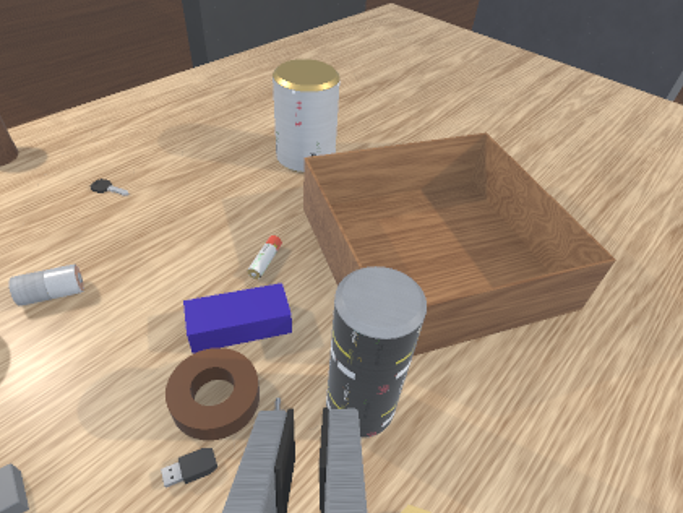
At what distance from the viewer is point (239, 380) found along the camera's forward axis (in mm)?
346

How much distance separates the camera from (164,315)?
40.7cm

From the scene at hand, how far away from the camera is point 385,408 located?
30.9 cm

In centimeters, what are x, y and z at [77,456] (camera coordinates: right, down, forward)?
(-18.3, 13.9, 31.8)

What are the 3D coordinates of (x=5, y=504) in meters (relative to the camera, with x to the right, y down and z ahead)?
(-0.205, 0.152, 0.280)

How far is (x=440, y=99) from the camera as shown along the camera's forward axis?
732 millimetres

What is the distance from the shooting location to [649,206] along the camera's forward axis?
0.567 metres

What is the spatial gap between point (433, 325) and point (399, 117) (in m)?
0.407

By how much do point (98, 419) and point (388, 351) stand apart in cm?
23.0

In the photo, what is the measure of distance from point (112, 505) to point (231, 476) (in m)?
0.076

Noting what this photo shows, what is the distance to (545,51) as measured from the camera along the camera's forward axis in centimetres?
135.1

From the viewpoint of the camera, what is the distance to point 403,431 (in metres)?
0.345

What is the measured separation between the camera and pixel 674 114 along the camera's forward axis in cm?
74.9

